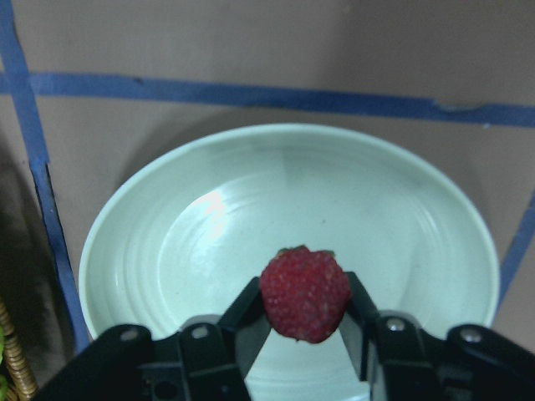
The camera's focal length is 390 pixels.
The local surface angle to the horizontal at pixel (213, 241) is 3°.
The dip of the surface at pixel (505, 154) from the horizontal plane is 0°.
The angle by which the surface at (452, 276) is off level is 23°.
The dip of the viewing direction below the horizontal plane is 61°.
